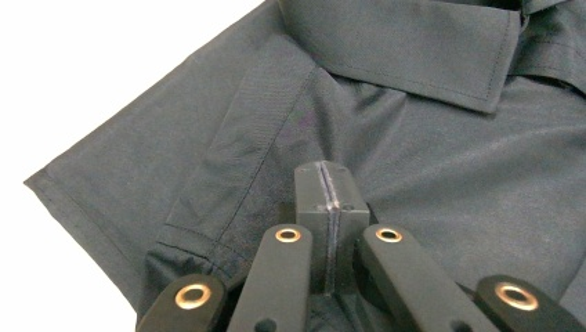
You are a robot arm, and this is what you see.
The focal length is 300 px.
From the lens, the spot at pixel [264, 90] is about 181 millimeters away.
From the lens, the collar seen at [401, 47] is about 188 millimeters away.
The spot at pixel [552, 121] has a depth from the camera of 178 millimeters.
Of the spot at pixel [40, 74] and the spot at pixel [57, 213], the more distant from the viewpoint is the spot at pixel [40, 74].
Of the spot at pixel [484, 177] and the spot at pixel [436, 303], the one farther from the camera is the spot at pixel [484, 177].
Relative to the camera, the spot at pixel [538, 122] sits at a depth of 178 millimeters.
